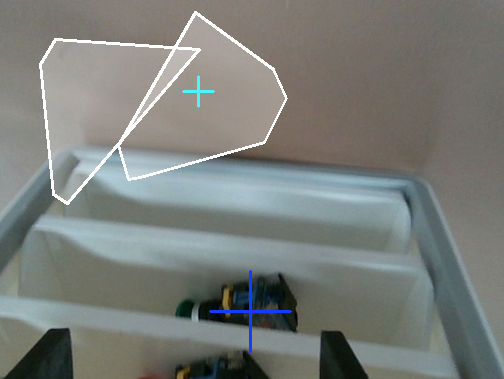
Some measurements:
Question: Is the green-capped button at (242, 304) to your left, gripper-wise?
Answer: Nope

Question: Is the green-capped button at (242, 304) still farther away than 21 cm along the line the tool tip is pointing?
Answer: Nope

